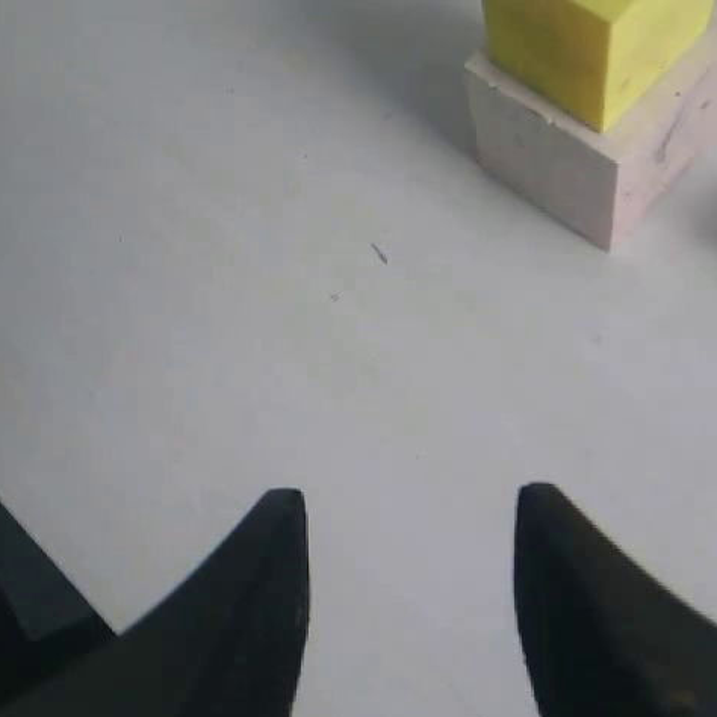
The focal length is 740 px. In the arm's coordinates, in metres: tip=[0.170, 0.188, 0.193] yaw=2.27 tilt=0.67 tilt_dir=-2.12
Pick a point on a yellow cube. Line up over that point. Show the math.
Yellow cube: pixel (590, 53)
Spot straight below the gripper: (514, 546)
Gap right in the image: about 0.038 m
Gap up in the image: about 0.160 m
Image right, in the arm's axes = (cos(yaw), sin(yaw)) = (cos(2.27), sin(2.27)) = (-0.644, 0.765)
Image up, in the arm's axes = (-sin(yaw), cos(yaw)) = (-0.765, -0.644)
Move = gap right * image right + gap up * image up = 0.038 * (-0.644, 0.765) + 0.160 * (-0.765, -0.644) = (-0.147, -0.074) m
Target = tip + move = (0.170, 0.188) + (-0.147, -0.074) = (0.023, 0.114) m
Length of the move = sqrt((-0.147)^2 + (-0.074)^2) = 0.165 m
Already lined up (within 0.02 m)? 0.165 >= 0.02, so no
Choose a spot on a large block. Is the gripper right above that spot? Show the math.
Large block: pixel (596, 182)
Spot straight below the gripper: (514, 546)
Gap right in the image: about 0.041 m
Gap up in the image: about 0.143 m
Image right, in the arm's axes = (cos(yaw), sin(yaw)) = (cos(2.27), sin(2.27)) = (-0.644, 0.765)
Image up, in the arm's axes = (-sin(yaw), cos(yaw)) = (-0.765, -0.644)
Move = gap right * image right + gap up * image up = 0.041 * (-0.644, 0.765) + 0.143 * (-0.765, -0.644) = (-0.136, -0.061) m
Target = tip + move = (0.170, 0.188) + (-0.136, -0.061) = (0.034, 0.127) m
Length of the move = sqrt((-0.136)^2 + (-0.061)^2) = 0.149 m
Lined up (within 0.02 m)? 0.149 >= 0.02, so no
